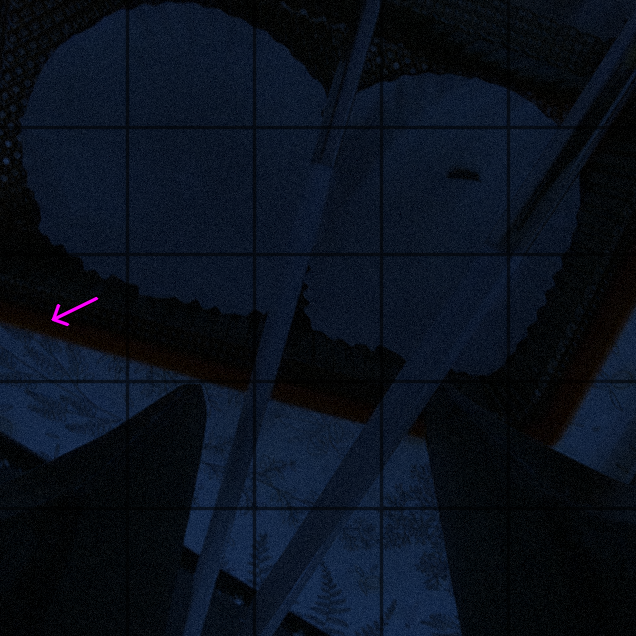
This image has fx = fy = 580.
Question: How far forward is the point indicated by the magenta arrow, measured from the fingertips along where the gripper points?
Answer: 2.0 cm

